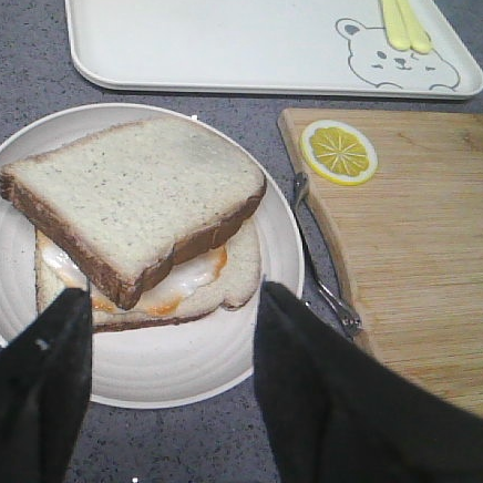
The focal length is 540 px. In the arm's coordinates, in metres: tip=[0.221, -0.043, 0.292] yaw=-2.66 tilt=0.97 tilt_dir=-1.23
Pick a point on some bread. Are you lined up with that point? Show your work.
Bread: at (137, 197)
Where the gripper would land, going straight down: (79, 471)
Offset right in the picture: about 0.013 m
Offset up in the picture: about 0.129 m
Picture right, in the arm's axes = (cos(yaw), sin(yaw)) = (cos(-2.66), sin(-2.66)) = (-0.886, -0.463)
Picture up, in the arm's axes = (-sin(yaw), cos(yaw)) = (0.463, -0.886)
Move = offset right * picture right + offset up * picture up = 0.013 * (-0.886, -0.463) + 0.129 * (0.463, -0.886) = (0.048, -0.120) m
New position = tip + move = (0.221, -0.043) + (0.048, -0.120) = (0.269, -0.163) m
Length of the move = sqrt(0.048^2 + (-0.120)^2) = 0.129 m
Lined up (within 0.02 m)? 0.129 >= 0.02, so no
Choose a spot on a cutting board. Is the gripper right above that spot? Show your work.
Cutting board: at (425, 239)
Where the gripper would land, going straight down: (79, 471)
Offset right in the picture: about 0.217 m
Offset up in the picture: about 0.147 m
Picture right, in the arm's axes = (cos(yaw), sin(yaw)) = (cos(-2.66), sin(-2.66)) = (-0.886, -0.463)
Picture up, in the arm's axes = (-sin(yaw), cos(yaw)) = (0.463, -0.886)
Move = offset right * picture right + offset up * picture up = 0.217 * (-0.886, -0.463) + 0.147 * (0.463, -0.886) = (-0.124, -0.231) m
New position = tip + move = (0.221, -0.043) + (-0.124, -0.231) = (0.097, -0.274) m
Length of the move = sqrt((-0.124)^2 + (-0.231)^2) = 0.262 m
Lined up (within 0.02 m)? 0.262 >= 0.02, so no
